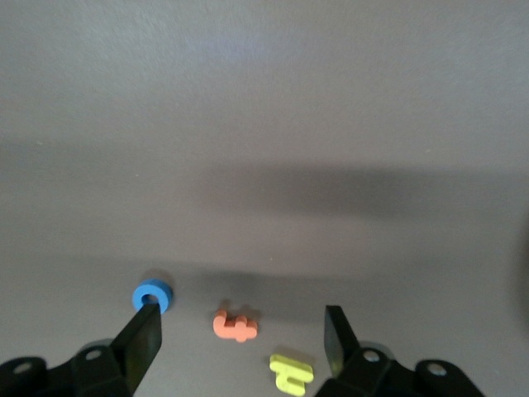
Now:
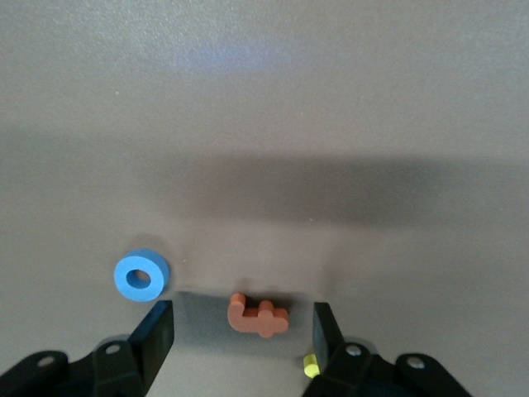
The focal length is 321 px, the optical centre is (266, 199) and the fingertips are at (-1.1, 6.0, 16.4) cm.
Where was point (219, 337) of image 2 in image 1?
[207, 342]
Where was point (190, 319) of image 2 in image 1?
[186, 329]
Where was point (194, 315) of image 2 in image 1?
[189, 326]
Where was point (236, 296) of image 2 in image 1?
[219, 312]
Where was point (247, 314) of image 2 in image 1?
[227, 325]
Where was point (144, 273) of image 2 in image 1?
[153, 296]
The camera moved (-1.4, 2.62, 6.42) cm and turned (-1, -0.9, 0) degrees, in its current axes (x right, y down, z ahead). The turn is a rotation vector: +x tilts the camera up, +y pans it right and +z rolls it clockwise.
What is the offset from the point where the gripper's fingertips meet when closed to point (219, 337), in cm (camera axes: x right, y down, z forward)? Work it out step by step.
In image 1: (207, 342)
Lens distortion: small
With the camera's turn undone = (207, 342) rotated by (1, 0.9, 0) degrees = (213, 335)
Disparity in x = 213 - 219 = -6 px, too small to triangulate
Depth by eye ~ 16.9 cm
Right of the camera = (x - centre x) * depth / focal length = (219 - 266) * 16.9 / 321 = -2.5 cm
Down from the camera = (y - centre y) * depth / focal length = (337 - 199) * 16.9 / 321 = 7.3 cm
From the fingertips = (right, down, depth) - fingertips = (-2.5, 7.3, 16.9) - (-1.1, 6.0, 16.4) = (-1.4, 1.3, 0.5) cm
Between the fingers? maybe
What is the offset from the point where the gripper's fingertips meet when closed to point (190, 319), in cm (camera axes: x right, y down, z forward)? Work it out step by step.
In image 1: (186, 329)
Lens distortion: small
With the camera's turn undone = (186, 329) rotated by (1, 0.9, 0) degrees = (192, 322)
Disparity in y = 322 - 319 = 3 px, too small to triangulate
Depth by eye ~ 16.6 cm
Right of the camera = (x - centre x) * depth / focal length = (190 - 266) * 16.6 / 321 = -3.9 cm
Down from the camera = (y - centre y) * depth / focal length = (319 - 199) * 16.6 / 321 = 6.2 cm
From the fingertips = (right, down, depth) - fingertips = (-3.9, 6.2, 16.6) - (-1.1, 6.0, 16.4) = (-2.8, 0.2, 0.2) cm
Between the fingers? maybe
